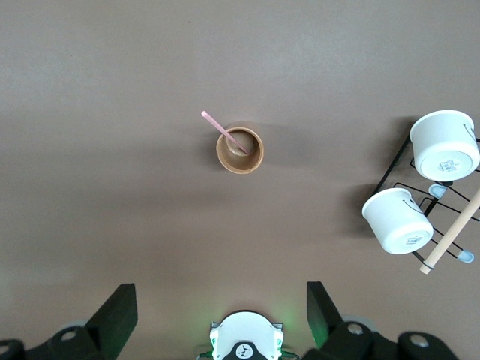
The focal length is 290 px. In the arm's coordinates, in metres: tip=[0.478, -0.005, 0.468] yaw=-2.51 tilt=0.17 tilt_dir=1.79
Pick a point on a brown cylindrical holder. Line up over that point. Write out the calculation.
Brown cylindrical holder: at (238, 163)
Where the gripper would land: (249, 151)
Error right in the image ≈ -0.020 m
Error up in the image ≈ -0.019 m
Image right, in the arm's axes = (cos(yaw), sin(yaw)) = (cos(-2.51), sin(-2.51)) = (-0.807, -0.590)
Image up, in the arm's axes = (-sin(yaw), cos(yaw)) = (0.590, -0.807)
Move = error right × image right + error up × image up = -0.020 × (-0.807, -0.590) + (-0.019) × (0.590, -0.807) = (0.005, 0.027) m
New position = tip + move = (0.478, -0.005) + (0.005, 0.027) = (0.483, 0.022) m
Length of the move = √(0.005² + 0.027²) = 0.027 m
Lined up before moving (within 0.02 m)? 0.027 ≥ 0.02, so no
